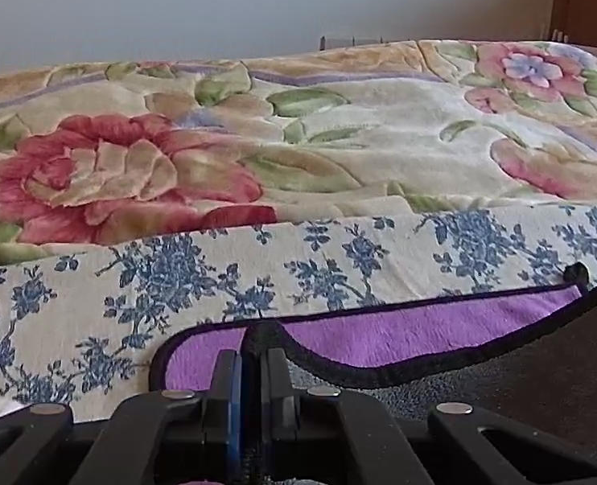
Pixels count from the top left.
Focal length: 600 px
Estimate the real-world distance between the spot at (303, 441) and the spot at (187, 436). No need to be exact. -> 2 centimetres.
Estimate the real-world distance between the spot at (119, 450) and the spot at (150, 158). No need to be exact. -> 53 centimetres.
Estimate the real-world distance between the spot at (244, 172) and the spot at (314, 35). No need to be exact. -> 113 centimetres.
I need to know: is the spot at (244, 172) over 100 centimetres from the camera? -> No.
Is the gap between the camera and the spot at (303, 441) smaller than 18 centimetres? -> Yes.
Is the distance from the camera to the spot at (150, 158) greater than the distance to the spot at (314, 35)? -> No.
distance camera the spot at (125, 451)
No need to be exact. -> 8 centimetres.
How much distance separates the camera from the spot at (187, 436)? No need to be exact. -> 9 centimetres.
